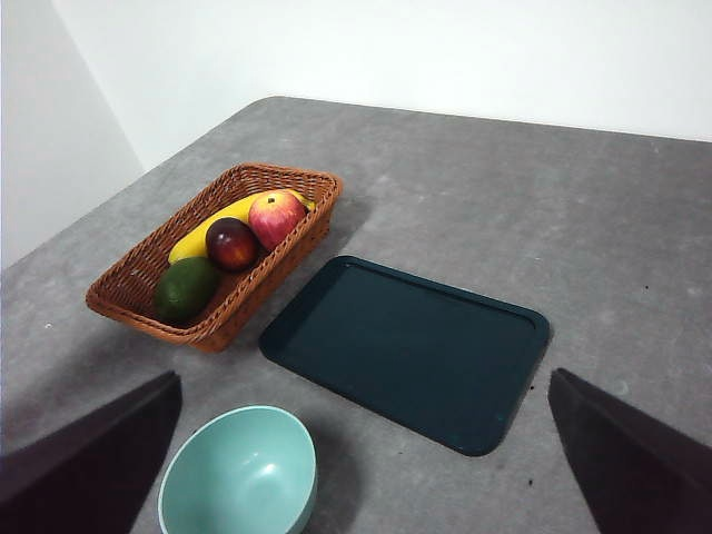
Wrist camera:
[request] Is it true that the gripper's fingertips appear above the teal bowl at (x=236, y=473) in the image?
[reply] yes
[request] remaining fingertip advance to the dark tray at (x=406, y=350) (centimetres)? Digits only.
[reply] 32.3
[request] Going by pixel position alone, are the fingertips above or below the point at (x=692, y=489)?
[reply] above
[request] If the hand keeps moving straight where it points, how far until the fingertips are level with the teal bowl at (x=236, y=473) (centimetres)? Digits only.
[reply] 22.5
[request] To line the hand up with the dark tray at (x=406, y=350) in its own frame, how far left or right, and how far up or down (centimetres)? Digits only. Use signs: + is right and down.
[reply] 4.0, 18.4
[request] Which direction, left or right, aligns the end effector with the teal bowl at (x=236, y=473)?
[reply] left
